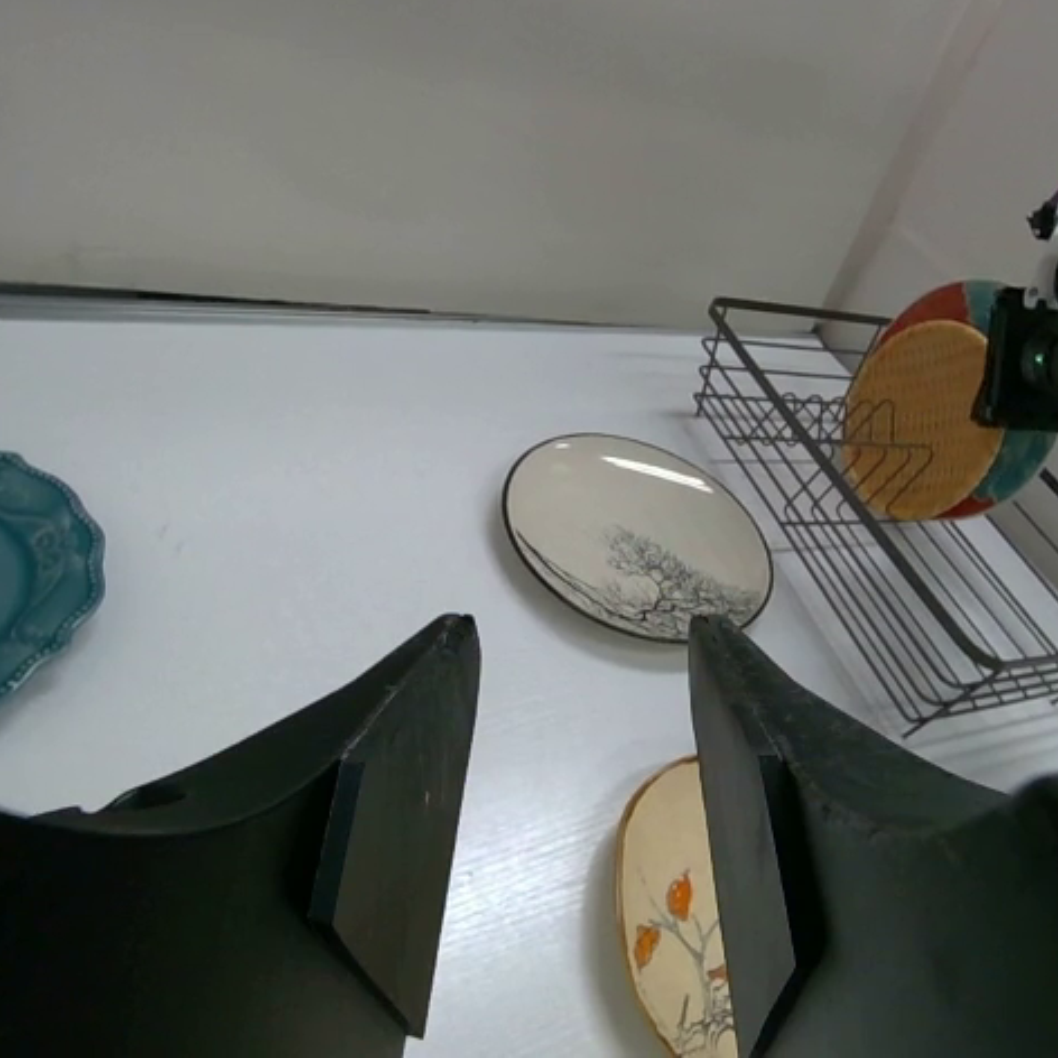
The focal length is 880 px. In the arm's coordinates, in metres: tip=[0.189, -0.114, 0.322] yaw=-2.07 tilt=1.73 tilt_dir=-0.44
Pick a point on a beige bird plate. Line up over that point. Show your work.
Beige bird plate: at (664, 861)
Spot straight below the gripper: below the picture
Offset right in the picture ≈ 0.144 m
Offset up in the picture ≈ 0.135 m
Picture right, in the arm's axes = (cos(yaw), sin(yaw)) = (cos(-2.07), sin(-2.07)) = (-0.479, -0.878)
Picture up, in the arm's axes = (-sin(yaw), cos(yaw)) = (0.878, -0.479)
Move = offset right * picture right + offset up * picture up = 0.144 * (-0.479, -0.878) + 0.135 * (0.878, -0.479) = (0.050, -0.191) m
New position = tip + move = (0.189, -0.114) + (0.050, -0.191) = (0.239, -0.305) m
Length of the move = sqrt(0.050^2 + (-0.191)^2) = 0.197 m
Lined up to begin with (within 0.02 m)? 0.197 >= 0.02, so no
